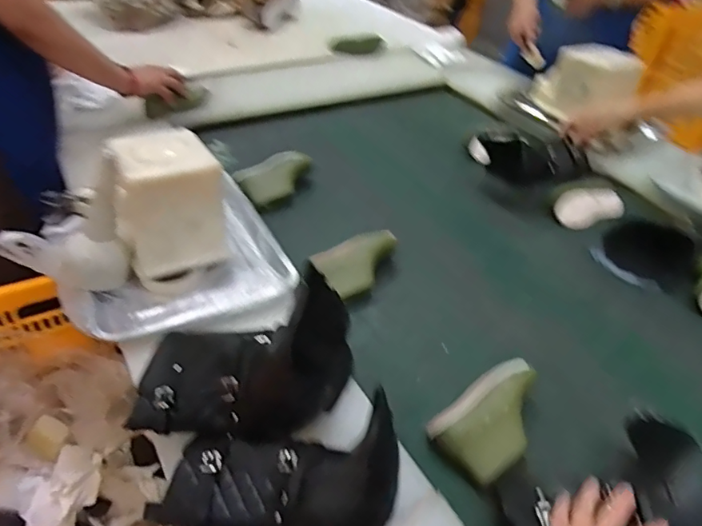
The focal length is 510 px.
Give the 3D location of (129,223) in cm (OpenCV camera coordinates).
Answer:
(-30.6, -5.5, 70.1)

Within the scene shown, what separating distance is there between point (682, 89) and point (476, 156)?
460mm

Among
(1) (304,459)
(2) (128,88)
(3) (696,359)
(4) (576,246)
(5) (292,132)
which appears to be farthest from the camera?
(5) (292,132)

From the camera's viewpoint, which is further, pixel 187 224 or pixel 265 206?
pixel 265 206

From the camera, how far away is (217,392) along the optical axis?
0.54m

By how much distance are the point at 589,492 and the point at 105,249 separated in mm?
672

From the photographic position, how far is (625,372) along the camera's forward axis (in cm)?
87.8

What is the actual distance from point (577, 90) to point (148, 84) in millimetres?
1035

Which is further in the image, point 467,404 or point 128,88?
point 128,88

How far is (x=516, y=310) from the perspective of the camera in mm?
945

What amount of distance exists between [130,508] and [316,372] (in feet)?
1.91

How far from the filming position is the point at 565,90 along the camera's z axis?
1.32 m

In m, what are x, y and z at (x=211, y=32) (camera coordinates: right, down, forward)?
(-0.469, -0.776, 1.708)

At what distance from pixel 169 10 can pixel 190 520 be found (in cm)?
177.5

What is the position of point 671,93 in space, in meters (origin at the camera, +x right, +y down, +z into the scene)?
(0.707, -0.375, 1.122)

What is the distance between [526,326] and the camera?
92.8 centimetres

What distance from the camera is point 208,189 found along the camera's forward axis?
0.71m

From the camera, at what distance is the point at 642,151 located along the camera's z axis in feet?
4.11

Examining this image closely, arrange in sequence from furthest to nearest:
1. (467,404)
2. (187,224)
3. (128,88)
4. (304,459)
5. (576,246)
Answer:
(128,88), (576,246), (187,224), (467,404), (304,459)

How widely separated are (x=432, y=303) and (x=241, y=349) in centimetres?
47.3

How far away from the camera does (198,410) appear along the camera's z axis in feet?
1.77

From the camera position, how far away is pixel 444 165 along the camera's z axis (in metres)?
1.15
